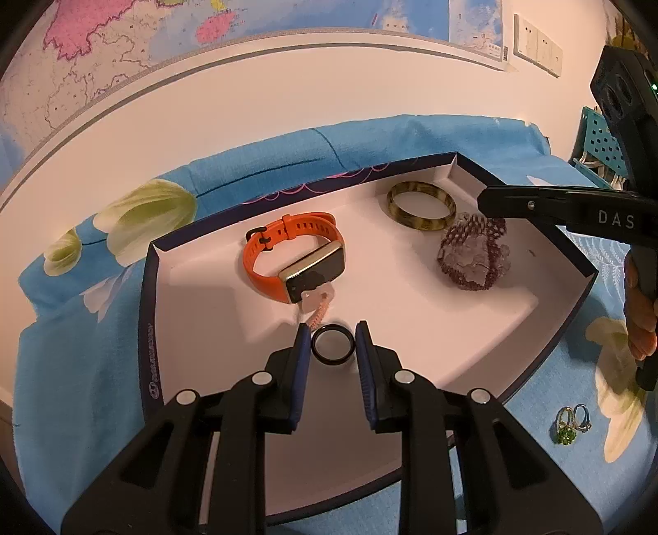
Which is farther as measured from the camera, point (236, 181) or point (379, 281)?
point (236, 181)

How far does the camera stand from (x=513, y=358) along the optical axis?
114 mm

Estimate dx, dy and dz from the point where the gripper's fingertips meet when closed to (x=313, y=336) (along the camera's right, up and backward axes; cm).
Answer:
(-0.9, -0.3, -0.1)

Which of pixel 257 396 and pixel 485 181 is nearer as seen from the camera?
pixel 257 396

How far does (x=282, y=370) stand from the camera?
86 mm

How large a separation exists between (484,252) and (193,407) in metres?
0.18

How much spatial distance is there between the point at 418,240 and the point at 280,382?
14.2 cm

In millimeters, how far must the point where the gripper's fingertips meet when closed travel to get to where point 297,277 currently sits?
34

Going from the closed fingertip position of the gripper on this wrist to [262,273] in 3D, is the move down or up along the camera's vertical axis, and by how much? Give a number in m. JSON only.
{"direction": "up", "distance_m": 0.029}

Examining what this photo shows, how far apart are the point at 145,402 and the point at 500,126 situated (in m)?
0.53

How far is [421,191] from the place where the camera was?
22.0cm

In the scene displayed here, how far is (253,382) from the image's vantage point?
75mm

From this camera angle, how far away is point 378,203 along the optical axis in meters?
0.21

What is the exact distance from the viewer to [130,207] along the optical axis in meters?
0.19

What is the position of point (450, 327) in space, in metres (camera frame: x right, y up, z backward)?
(0.070, -0.036, -0.133)

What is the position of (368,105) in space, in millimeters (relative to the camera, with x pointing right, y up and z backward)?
(42, 180, -244)

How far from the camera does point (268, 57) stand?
0.17 m

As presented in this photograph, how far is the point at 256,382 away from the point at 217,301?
92mm

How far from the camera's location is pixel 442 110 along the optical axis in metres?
0.28

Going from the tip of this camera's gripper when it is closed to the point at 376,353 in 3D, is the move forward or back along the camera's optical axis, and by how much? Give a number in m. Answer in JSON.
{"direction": "back", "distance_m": 0.038}

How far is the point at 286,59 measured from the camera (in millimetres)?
178

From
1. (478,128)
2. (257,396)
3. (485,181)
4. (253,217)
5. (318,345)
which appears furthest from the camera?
(478,128)

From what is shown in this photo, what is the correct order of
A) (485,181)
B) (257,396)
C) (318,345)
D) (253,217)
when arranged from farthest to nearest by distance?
(485,181) → (253,217) → (318,345) → (257,396)

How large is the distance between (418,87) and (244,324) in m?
0.32

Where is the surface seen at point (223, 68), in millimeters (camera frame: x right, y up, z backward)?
(-97, 178, -162)

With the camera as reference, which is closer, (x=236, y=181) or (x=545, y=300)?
(x=545, y=300)

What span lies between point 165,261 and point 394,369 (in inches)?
6.86
